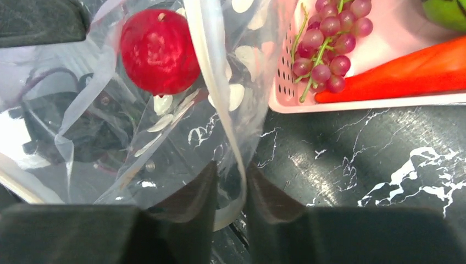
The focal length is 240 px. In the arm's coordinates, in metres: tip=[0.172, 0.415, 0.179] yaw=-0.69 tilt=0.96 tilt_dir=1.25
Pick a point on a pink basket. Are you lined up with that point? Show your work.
Pink basket: at (411, 34)
Where the gripper would land, going straight down: (290, 149)
Gap right in the picture ≈ 0.122 m
Gap up in the picture ≈ 0.116 m
Picture right, in the arm's axes = (cos(yaw), sin(yaw)) = (cos(-0.69), sin(-0.69)) = (0.771, -0.637)
Picture up, in the arm's axes = (-sin(yaw), cos(yaw)) = (0.637, 0.771)
Move = gap right × picture right + gap up × picture up = 0.122 × (0.771, -0.637) + 0.116 × (0.637, 0.771) = (0.168, 0.012) m
New position = tip + move = (0.172, 0.415) + (0.168, 0.012) = (0.340, 0.427) m
Distance to move = √(0.168² + 0.012²) = 0.168 m
Lined up (within 0.02 m)? 0.168 ≥ 0.02, so no
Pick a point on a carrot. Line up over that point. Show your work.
Carrot: at (427, 71)
Where the gripper would land, going straight down: (290, 149)
Gap right in the picture ≈ 0.125 m
Gap up in the picture ≈ 0.069 m
Picture right, in the arm's axes = (cos(yaw), sin(yaw)) = (cos(-0.69), sin(-0.69)) = (0.771, -0.637)
Picture up, in the arm's axes = (-sin(yaw), cos(yaw)) = (0.637, 0.771)
Move = gap right × picture right + gap up × picture up = 0.125 × (0.771, -0.637) + 0.069 × (0.637, 0.771) = (0.140, -0.026) m
New position = tip + move = (0.172, 0.415) + (0.140, -0.026) = (0.312, 0.389) m
Distance to move = √(0.140² + (-0.026)²) = 0.142 m
Lined up to begin with (within 0.02 m)? 0.142 ≥ 0.02, so no
